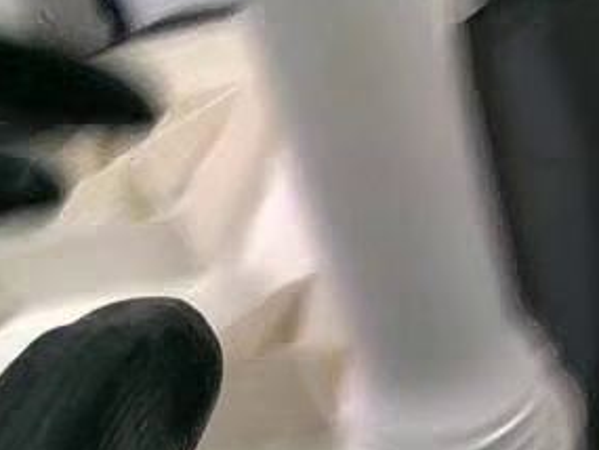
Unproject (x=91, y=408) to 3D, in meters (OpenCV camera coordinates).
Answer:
(-0.017, 0.015, 0.072)

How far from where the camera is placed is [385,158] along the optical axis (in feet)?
0.582

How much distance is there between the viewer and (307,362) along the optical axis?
23.6cm

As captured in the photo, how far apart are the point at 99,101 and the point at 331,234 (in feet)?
0.298

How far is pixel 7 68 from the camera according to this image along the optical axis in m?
0.244

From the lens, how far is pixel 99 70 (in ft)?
0.807

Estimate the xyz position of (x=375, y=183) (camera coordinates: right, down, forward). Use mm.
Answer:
(16, -9, 180)

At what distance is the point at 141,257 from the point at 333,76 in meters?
0.264

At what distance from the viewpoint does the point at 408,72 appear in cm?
17.3

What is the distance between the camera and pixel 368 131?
0.175m

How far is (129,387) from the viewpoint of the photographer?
0.077 meters

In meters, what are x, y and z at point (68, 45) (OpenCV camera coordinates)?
(-0.064, -0.050, 0.248)

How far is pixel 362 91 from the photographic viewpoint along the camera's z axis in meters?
0.172

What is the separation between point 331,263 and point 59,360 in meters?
0.122

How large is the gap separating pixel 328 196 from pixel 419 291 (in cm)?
2.9

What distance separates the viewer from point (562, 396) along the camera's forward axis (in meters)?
0.213

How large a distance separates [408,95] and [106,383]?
0.374 ft
